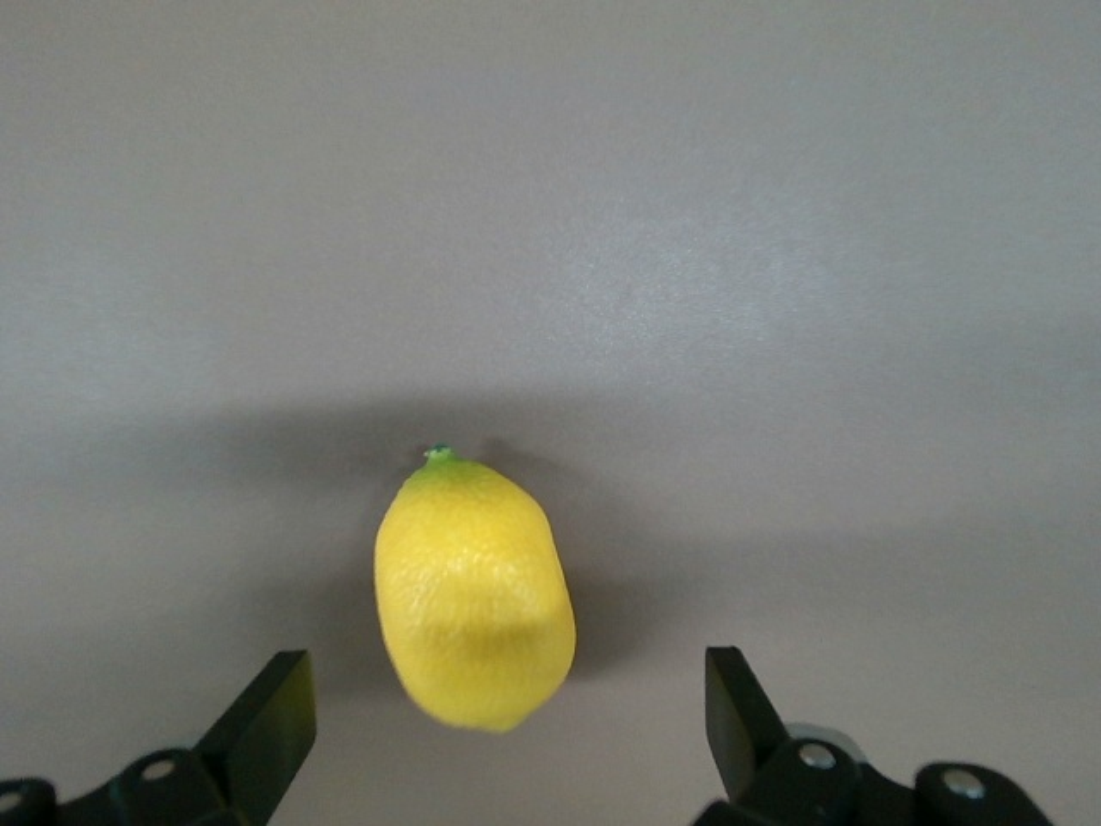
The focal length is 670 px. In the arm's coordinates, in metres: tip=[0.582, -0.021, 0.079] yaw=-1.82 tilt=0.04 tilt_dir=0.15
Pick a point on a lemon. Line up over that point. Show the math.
Lemon: at (475, 591)
Where the gripper would land: (518, 613)
Gap right in the image ≈ -0.012 m
Gap up in the image ≈ 0.007 m
Image right, in the arm's axes = (cos(yaw), sin(yaw)) = (cos(-1.82), sin(-1.82)) = (-0.247, -0.969)
Image up, in the arm's axes = (-sin(yaw), cos(yaw)) = (0.969, -0.247)
Move = gap right × image right + gap up × image up = -0.012 × (-0.247, -0.969) + 0.007 × (0.969, -0.247) = (0.010, 0.010) m
Goal = tip + move = (0.582, -0.021) + (0.010, 0.010) = (0.592, -0.011) m
Distance to move = √(0.010² + 0.010²) = 0.014 m
Lined up before the move (within 0.02 m)? 0.014 < 0.02, so yes
